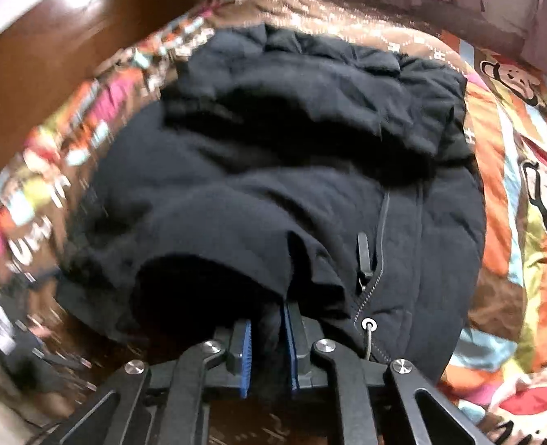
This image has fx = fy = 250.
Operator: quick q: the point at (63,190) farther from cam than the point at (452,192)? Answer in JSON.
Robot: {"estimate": true}
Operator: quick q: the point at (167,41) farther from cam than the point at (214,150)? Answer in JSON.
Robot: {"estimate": true}
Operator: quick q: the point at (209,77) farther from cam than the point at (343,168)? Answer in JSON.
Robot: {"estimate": true}
